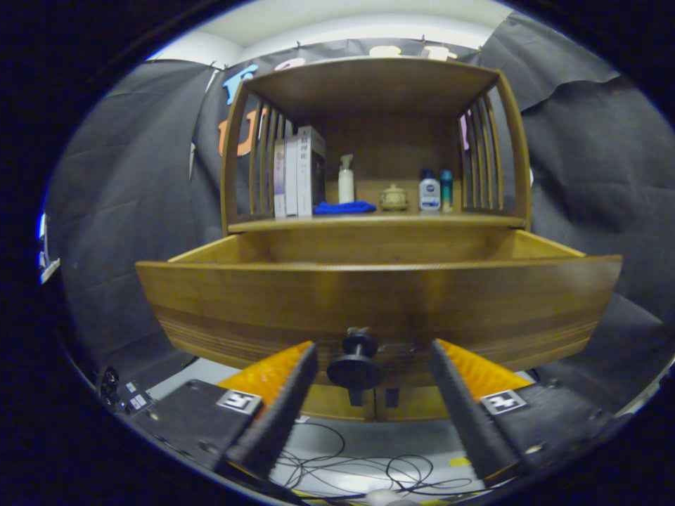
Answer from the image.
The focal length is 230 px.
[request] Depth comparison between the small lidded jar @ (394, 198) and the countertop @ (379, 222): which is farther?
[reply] It would be the small lidded jar.
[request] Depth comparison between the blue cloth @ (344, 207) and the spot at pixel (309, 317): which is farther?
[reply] It would be the blue cloth @ (344, 207).
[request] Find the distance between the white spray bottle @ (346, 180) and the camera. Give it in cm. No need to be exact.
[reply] About 62 cm from the camera.
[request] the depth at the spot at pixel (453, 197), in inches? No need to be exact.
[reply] About 24 in.
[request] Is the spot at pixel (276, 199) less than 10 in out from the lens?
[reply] No
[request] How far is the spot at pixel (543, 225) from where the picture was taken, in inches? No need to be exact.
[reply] Approximately 24 in.
